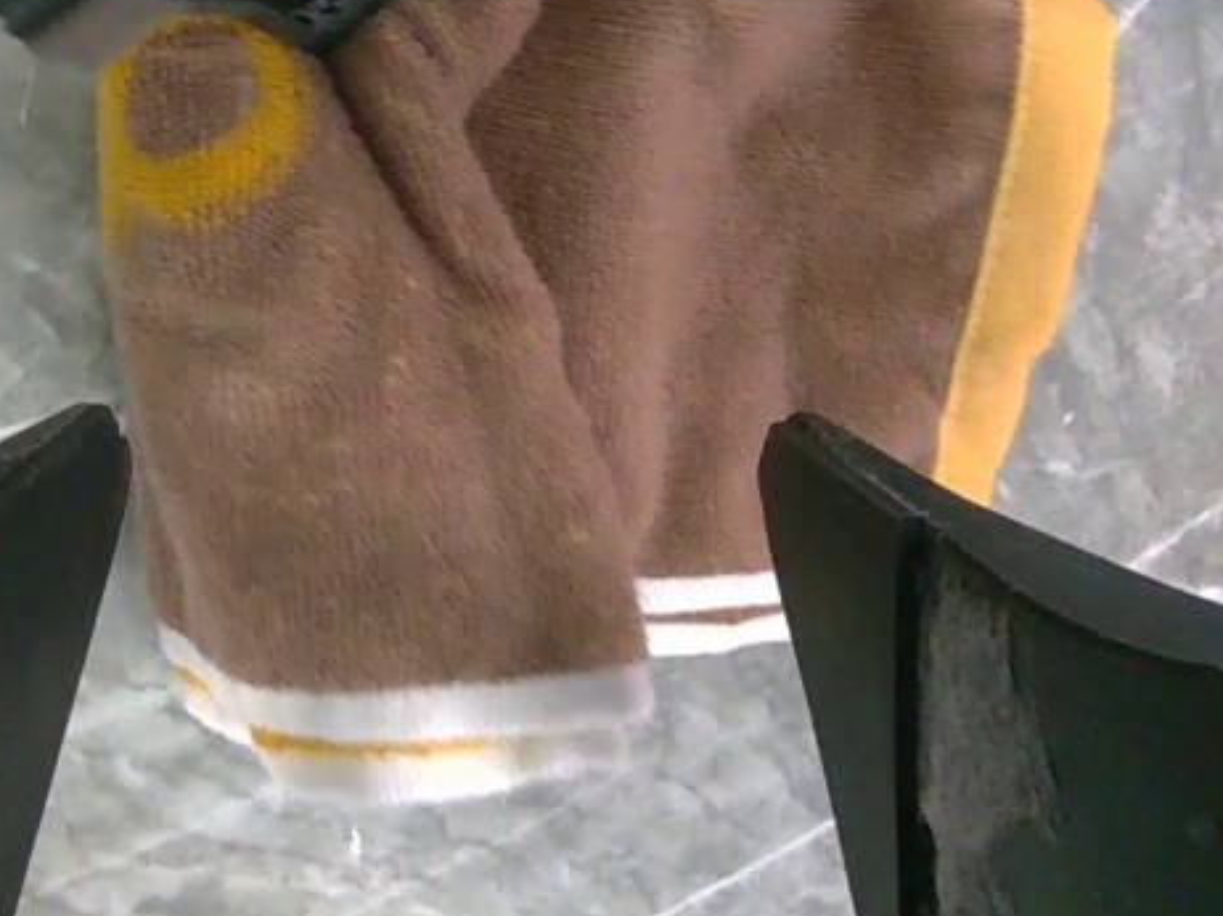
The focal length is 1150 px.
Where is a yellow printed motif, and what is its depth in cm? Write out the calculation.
Pixel: (194, 186)
Opposite edges: (99, 129), (308, 129)
Apparent span = 308 - 99 = 209 px
Physical span ≈ 2.8 cm
Depth = focal length × physical span / apparent span = 1150 × 2.8 / 209 = 15.4 cm
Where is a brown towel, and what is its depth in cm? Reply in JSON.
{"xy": [663, 194], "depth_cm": 18.4}
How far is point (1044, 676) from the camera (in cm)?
7.3
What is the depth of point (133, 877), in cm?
20.5
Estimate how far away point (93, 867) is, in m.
0.202
